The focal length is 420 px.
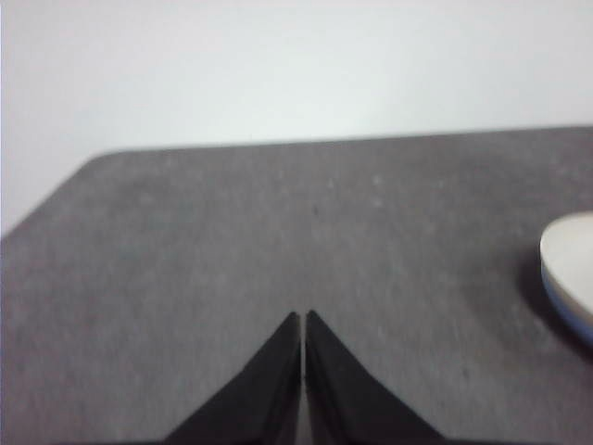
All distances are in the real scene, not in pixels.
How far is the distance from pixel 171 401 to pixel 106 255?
20.7cm

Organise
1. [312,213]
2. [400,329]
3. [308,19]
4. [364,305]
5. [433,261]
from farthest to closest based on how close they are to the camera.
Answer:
[308,19]
[312,213]
[433,261]
[364,305]
[400,329]

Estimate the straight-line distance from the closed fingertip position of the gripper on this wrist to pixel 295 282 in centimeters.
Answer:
24.7

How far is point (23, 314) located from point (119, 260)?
9.0cm

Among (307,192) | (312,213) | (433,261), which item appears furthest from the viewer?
(307,192)

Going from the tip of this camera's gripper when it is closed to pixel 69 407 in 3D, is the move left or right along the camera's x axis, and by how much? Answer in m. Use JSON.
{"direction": "left", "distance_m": 0.146}

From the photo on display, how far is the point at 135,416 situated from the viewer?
0.837 feet

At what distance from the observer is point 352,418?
72mm

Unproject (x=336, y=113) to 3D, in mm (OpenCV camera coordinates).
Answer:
(56, -184, 705)

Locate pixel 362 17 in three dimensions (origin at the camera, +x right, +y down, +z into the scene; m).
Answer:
(0.090, -0.314, 0.644)

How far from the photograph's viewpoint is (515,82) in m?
0.71

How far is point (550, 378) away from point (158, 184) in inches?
19.42

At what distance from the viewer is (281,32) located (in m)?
0.65

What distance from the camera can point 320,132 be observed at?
0.72 m

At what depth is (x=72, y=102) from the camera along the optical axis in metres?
0.66

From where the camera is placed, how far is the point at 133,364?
0.29 meters

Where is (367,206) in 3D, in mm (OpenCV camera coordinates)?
(75, -20, 496)

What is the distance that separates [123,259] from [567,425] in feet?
1.23

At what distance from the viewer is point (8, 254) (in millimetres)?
422

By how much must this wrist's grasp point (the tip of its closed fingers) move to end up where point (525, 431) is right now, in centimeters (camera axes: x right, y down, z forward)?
(12.5, 8.9, 11.6)

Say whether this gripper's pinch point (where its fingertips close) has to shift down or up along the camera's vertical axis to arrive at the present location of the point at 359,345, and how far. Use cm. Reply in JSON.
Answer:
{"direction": "down", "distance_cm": 5.8}

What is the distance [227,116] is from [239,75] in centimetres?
6.8

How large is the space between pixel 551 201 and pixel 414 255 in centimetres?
21.5

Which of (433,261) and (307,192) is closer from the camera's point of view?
(433,261)

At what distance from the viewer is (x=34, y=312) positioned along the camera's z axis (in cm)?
34.1

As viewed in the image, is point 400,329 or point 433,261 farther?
point 433,261

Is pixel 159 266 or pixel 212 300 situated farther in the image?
pixel 159 266
